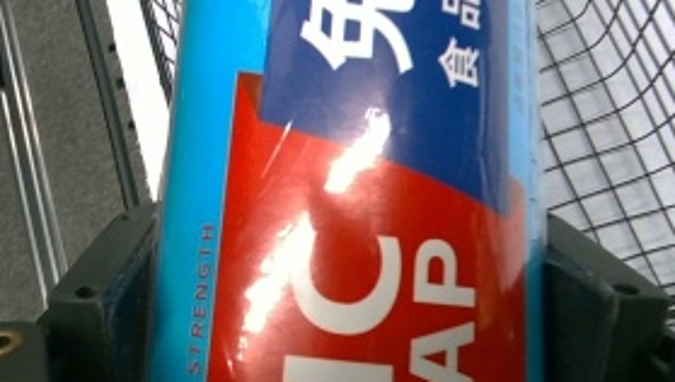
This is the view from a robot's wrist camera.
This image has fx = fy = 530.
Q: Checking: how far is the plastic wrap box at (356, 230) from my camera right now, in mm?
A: I'd estimate 62 millimetres.
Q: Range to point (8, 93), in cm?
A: Approximately 110.9 centimetres.
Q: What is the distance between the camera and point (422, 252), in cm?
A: Looks like 6.4 centimetres.
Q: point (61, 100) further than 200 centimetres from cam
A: no
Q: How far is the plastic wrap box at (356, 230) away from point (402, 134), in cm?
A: Straight line: 1.3 centimetres.
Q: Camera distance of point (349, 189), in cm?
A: It's roughly 6.3 centimetres from the lens.
